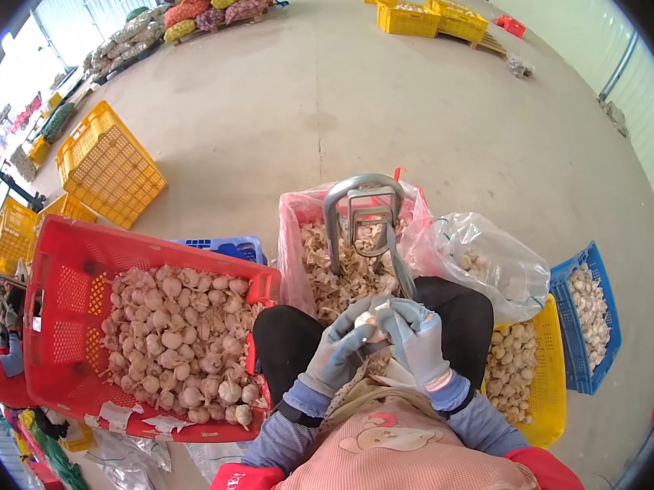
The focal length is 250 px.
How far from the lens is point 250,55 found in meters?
1.308

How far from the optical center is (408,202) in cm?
67.2

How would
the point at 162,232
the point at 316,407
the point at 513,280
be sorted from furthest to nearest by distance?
the point at 162,232
the point at 513,280
the point at 316,407

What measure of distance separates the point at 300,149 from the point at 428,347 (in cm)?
104.2

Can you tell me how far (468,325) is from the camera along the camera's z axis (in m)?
0.406

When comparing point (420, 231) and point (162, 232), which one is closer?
point (420, 231)

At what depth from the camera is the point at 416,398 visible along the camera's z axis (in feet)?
1.216

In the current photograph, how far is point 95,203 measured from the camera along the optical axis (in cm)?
69.8

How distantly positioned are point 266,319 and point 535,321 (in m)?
0.880

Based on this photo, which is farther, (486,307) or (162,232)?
(162,232)

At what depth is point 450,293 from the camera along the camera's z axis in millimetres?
471

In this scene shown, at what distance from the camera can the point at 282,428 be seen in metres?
0.285

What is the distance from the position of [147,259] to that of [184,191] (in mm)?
661

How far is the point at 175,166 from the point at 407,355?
1334 mm

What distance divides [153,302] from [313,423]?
471 mm

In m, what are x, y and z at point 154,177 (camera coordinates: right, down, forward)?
(-0.800, -0.321, 0.939)

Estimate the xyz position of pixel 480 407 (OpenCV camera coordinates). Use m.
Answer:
(0.225, 0.231, 0.254)

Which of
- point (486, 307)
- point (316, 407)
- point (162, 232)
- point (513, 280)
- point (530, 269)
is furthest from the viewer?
point (162, 232)

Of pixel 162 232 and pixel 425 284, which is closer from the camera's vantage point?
pixel 425 284

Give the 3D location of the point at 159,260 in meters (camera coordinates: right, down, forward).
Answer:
(-0.433, 0.038, 0.543)

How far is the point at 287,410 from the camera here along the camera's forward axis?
30.1cm

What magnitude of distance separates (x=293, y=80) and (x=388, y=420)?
5.446 feet

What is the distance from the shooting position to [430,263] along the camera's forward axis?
2.095ft
